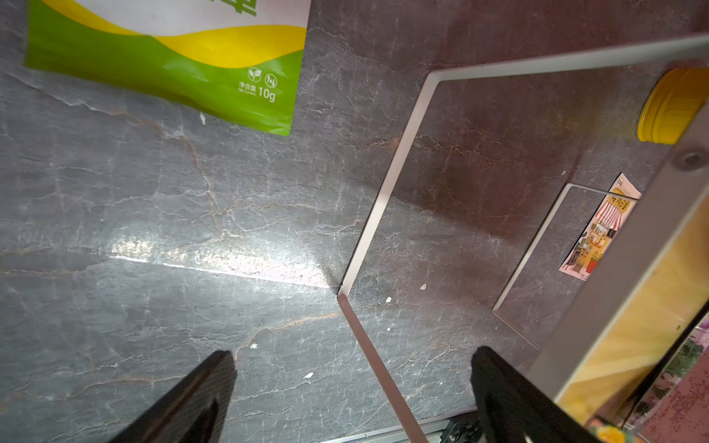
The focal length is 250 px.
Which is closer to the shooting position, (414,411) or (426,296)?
(426,296)

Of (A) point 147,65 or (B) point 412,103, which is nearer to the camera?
(A) point 147,65

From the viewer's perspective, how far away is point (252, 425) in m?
0.264

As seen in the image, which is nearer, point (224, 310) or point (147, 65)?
point (147, 65)

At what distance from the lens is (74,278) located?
154mm

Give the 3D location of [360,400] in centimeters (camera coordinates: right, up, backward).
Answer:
(1.1, -22.5, -33.1)

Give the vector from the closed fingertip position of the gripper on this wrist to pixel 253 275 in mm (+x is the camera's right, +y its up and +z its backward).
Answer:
(-80, 8, -107)

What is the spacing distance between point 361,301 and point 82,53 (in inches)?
9.99

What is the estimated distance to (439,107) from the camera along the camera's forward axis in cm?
21.6

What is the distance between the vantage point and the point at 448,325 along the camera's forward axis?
35.2 centimetres

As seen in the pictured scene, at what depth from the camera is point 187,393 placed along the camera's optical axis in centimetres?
7.2

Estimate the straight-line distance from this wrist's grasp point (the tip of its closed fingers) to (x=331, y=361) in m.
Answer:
0.210

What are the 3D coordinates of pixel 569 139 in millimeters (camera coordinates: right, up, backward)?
(272, 94, -310)

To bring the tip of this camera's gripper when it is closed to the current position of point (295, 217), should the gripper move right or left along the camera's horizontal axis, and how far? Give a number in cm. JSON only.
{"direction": "left", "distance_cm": 4.5}

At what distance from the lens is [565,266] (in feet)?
1.439

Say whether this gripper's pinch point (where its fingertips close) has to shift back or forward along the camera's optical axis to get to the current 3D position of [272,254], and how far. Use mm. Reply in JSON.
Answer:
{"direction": "forward", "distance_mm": 107}

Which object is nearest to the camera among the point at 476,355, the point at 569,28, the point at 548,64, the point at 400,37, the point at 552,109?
the point at 476,355

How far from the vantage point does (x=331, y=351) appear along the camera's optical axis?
274 mm

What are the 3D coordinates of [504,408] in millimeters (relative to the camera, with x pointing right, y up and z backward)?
(47, -54, -77)

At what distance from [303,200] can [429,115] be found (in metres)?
0.128

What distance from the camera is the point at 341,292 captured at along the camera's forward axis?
24.5cm

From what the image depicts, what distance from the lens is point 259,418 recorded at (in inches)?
10.44

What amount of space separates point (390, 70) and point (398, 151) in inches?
2.29

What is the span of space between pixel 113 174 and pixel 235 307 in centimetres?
11.9

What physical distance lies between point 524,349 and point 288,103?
611 mm

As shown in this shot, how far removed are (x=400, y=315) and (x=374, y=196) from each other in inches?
6.06

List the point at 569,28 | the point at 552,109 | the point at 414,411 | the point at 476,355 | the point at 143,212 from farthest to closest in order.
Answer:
the point at 414,411 → the point at 552,109 → the point at 569,28 → the point at 143,212 → the point at 476,355
